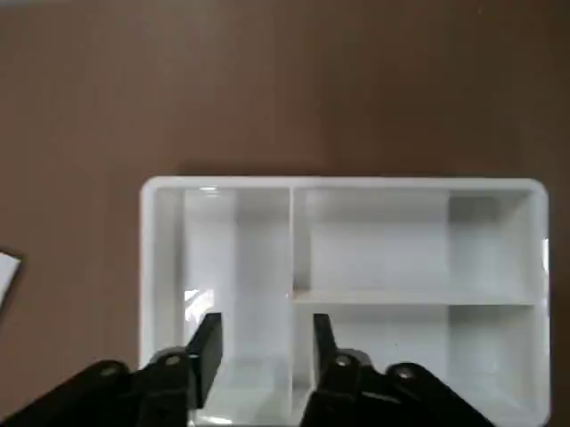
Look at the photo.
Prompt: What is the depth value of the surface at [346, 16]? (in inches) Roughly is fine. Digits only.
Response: 9

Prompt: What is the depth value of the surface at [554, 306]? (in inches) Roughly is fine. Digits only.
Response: 9

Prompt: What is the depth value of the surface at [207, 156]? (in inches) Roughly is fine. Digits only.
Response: 9

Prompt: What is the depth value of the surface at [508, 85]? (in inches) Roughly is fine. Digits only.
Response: 9

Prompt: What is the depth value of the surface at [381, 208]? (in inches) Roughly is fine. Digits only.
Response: 9

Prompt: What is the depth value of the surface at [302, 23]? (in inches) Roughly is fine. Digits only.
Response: 9

